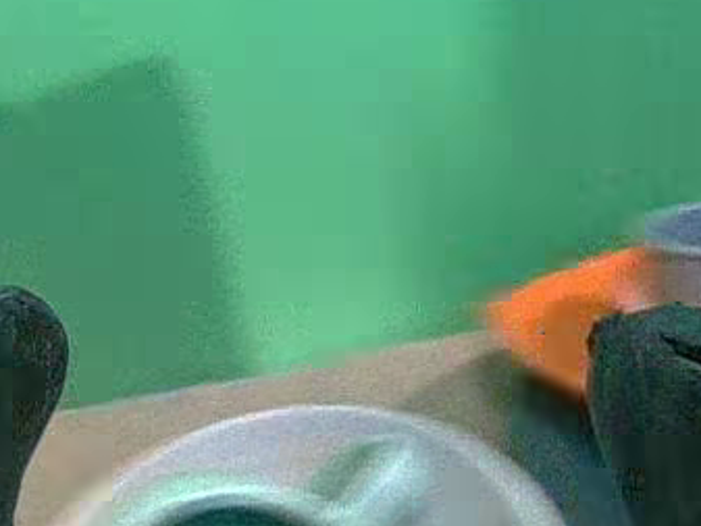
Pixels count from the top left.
From where the picture was taken, the spot at pixel (169,379) is about 46.6 centimeters away.
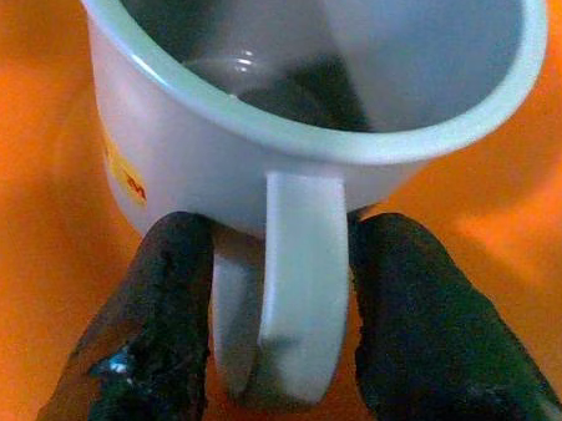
From where the picture was taken, the spot at pixel (411,156) is about 7.5 centimeters away.
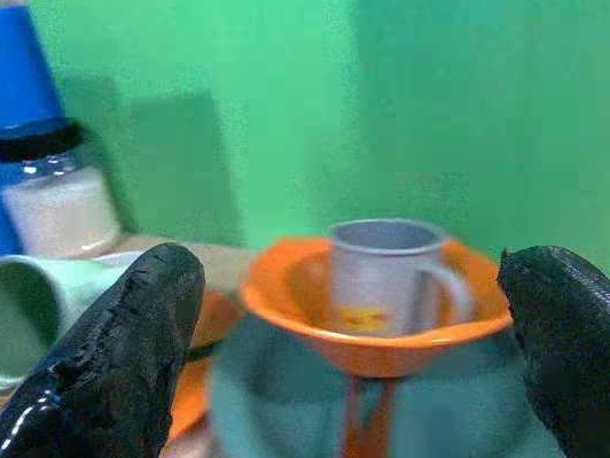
From where the picture was taken, the grey mug at (385,273) is about 26.9 centimeters away.
